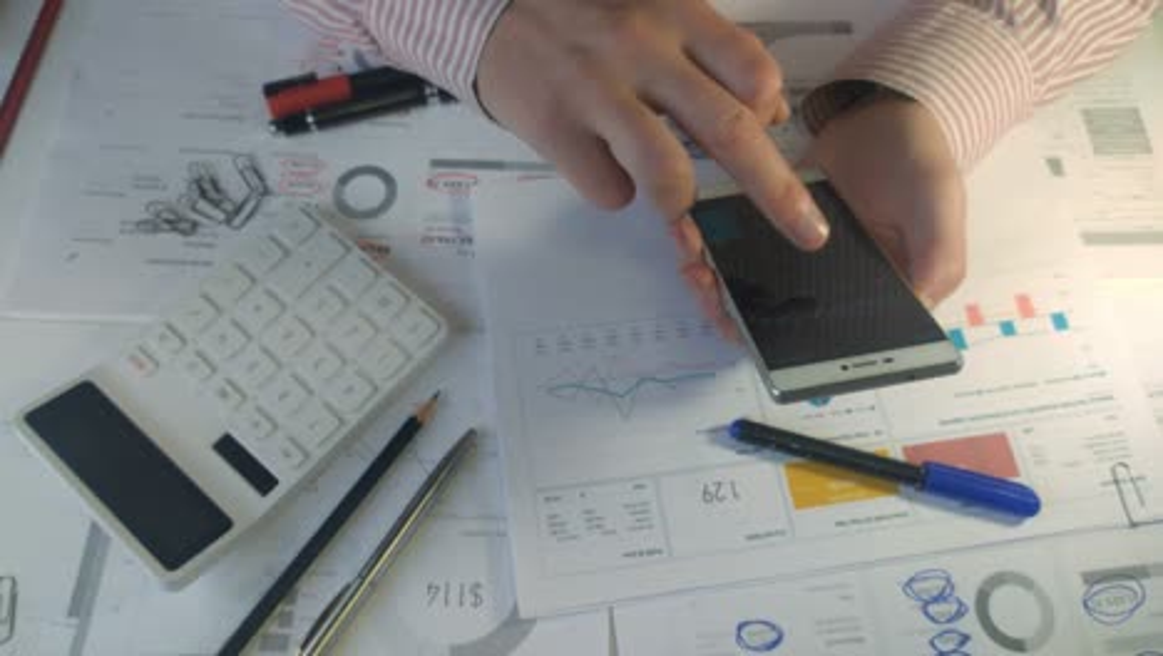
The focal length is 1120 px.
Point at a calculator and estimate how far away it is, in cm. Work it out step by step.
Location: (237, 391)
Edge pixels: (88, 505), (391, 277)
Apparent size = sqrt((391 - 88)^2 + (505 - 277)^2) = 379 px
Real size ≈ 15.9 cm
Depth = focal length * real size / apparent size = 1120 * 15.9 / 379 = 47.0 cm
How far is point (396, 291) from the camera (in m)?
0.498
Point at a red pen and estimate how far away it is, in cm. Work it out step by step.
Location: (331, 90)
Edge pixels: (267, 100), (416, 75)
Apparent size = sqrt((416 - 267)^2 + (100 - 75)^2) = 151 px
Real size ≈ 7.3 cm
Depth = focal length * real size / apparent size = 1120 * 7.3 / 151 = 54.1 cm
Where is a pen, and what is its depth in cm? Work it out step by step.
Location: (898, 470)
Edge pixels: (729, 428), (1039, 505)
Apparent size = sqrt((1039 - 729)^2 + (505 - 428)^2) = 319 px
Real size ≈ 13.4 cm
Depth = focal length * real size / apparent size = 1120 * 13.4 / 319 = 47.0 cm
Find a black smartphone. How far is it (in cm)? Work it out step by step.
Location: (818, 301)
Edge pixels: (692, 212), (948, 373)
Apparent size = sqrt((948 - 692)^2 + (373 - 212)^2) = 302 px
Real size ≈ 12.9 cm
Depth = focal length * real size / apparent size = 1120 * 12.9 / 302 = 47.8 cm
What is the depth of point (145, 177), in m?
0.524
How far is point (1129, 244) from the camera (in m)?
0.537
